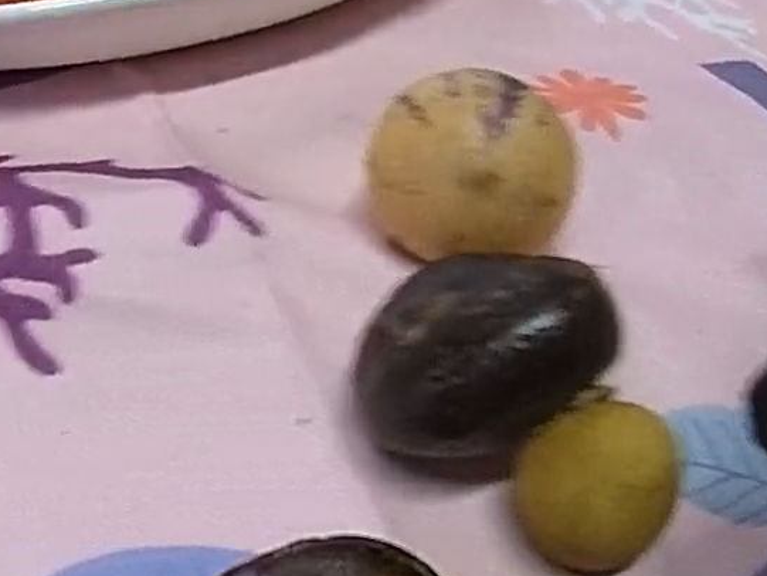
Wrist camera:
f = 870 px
If a horizontal line swept down the image from its top edge, which would it touch first, the dark oval fruit seen at (486, 363) or the small yellow fruit seen at (594, 485)?
[A] the small yellow fruit
[B] the dark oval fruit
B
Where would the small yellow fruit seen at (594, 485) land, top or bottom, once the image is given a quarter-turn counterclockwise?
[A] bottom
[B] top
B
After a quarter turn clockwise, is the pale striped melon seen at (471, 159) below or above the small yellow fruit seen at (594, 485)?
[A] below
[B] above
B
With pixel rows counted downward from the top edge, which has the larger row number, the small yellow fruit seen at (594, 485) or the pale striped melon seen at (471, 159)?
[A] the pale striped melon
[B] the small yellow fruit
B
